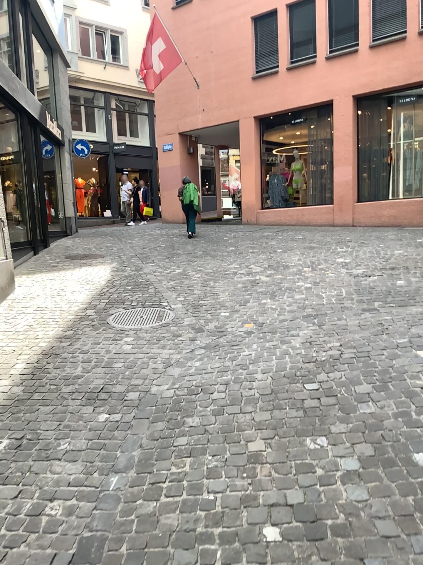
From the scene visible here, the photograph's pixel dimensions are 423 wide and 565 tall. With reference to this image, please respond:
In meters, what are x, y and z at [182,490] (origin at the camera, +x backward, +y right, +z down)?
(-2.24, -0.13, 1.02)

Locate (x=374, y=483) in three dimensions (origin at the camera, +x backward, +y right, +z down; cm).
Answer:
(-211, 74, 93)

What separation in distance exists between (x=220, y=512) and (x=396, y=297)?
332 centimetres

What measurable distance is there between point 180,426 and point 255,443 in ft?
1.67

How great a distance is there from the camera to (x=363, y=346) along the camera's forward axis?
11.9ft

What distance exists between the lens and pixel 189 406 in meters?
3.05

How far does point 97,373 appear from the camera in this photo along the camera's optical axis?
3652 millimetres

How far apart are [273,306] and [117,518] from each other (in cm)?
318

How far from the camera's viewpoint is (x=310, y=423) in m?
2.65

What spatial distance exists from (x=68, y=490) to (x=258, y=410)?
1.16m

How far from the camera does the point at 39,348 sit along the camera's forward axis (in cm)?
418

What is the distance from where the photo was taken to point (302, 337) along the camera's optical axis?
400 centimetres

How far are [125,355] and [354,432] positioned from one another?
2.11m

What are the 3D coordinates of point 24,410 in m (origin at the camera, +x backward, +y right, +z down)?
(-3.12, -1.24, 0.89)

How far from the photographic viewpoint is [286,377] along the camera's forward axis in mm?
3273

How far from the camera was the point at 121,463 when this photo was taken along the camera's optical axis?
98.8 inches

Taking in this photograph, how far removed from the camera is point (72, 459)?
2.57 meters

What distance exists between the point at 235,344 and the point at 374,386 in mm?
1369
